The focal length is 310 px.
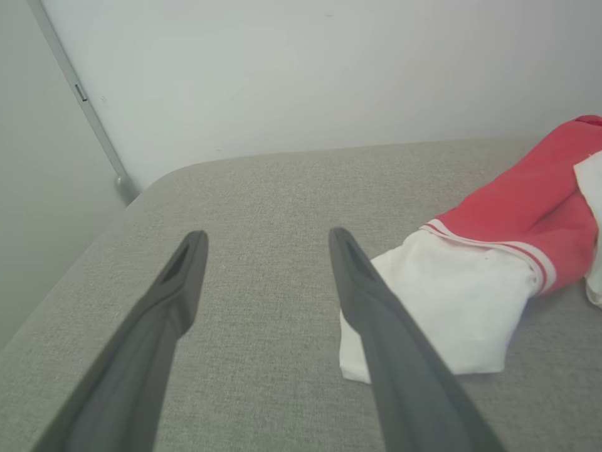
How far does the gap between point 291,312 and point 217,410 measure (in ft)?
0.254

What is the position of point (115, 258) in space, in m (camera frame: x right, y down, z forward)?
(-0.201, 0.035, 0.318)

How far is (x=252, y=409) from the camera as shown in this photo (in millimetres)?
183

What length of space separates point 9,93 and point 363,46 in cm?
61.7

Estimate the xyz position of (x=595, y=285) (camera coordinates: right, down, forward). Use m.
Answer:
(0.195, 0.039, 0.207)

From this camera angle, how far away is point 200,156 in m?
0.703

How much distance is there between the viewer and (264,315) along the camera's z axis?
229 millimetres

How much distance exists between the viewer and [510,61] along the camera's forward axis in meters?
0.509

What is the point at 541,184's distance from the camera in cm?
24.4

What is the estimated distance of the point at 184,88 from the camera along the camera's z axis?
23.75 inches

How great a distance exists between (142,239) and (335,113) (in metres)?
0.432

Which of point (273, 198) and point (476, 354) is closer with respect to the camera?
point (476, 354)

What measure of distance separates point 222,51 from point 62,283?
46.8 cm

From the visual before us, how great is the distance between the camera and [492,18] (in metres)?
0.476

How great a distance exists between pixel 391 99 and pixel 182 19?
1.338 ft

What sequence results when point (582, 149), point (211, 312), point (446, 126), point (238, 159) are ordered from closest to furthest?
point (211, 312) < point (582, 149) < point (238, 159) < point (446, 126)

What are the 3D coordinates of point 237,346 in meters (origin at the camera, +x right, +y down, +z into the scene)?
(-0.044, 0.084, 0.213)

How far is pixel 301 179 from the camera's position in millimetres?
381

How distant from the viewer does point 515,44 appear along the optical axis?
0.495 m

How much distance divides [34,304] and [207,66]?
0.549 meters

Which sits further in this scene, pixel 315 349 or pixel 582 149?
pixel 582 149

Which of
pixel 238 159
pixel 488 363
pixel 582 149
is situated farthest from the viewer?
pixel 238 159

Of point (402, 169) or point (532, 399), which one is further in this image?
point (402, 169)
